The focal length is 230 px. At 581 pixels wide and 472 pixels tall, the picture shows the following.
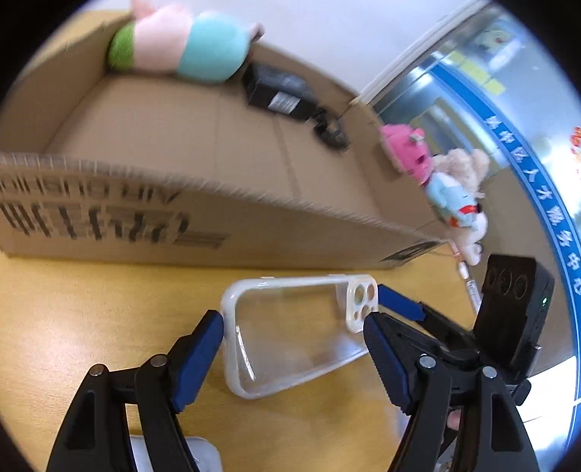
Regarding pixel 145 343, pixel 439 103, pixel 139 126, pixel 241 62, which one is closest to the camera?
pixel 145 343

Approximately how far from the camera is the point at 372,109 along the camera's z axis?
96.1cm

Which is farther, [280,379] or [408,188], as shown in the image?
[408,188]

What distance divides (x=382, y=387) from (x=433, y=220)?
0.226m

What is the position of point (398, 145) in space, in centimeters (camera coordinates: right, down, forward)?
(24.6, -21.1, 47.3)

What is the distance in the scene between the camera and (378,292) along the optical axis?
0.213m

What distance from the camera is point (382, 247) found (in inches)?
7.71

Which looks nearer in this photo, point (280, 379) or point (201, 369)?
point (201, 369)

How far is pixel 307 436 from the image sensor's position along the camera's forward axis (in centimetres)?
12.9

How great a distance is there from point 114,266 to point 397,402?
17.0cm

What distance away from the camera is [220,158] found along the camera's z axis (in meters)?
0.213

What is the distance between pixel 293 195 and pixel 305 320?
12.9 cm

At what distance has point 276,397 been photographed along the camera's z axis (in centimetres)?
13.7

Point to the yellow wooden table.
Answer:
(82,310)

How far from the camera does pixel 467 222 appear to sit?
0.477 metres

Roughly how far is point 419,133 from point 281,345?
527 mm

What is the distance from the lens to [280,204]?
4.15 inches

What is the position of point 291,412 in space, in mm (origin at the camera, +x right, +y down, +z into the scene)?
(0, 129, 136)
